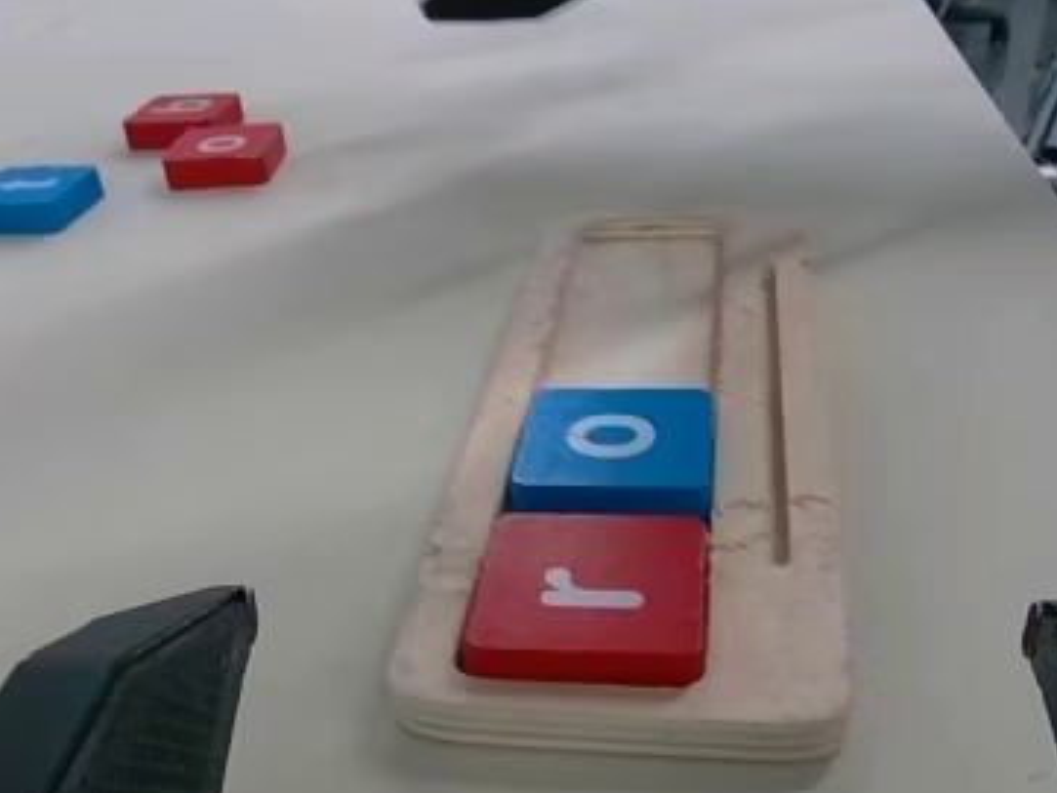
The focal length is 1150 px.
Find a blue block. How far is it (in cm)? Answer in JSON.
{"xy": [601, 452], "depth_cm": 17.4}
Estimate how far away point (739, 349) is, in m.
0.204
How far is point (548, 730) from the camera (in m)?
0.140
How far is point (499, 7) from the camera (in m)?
0.299
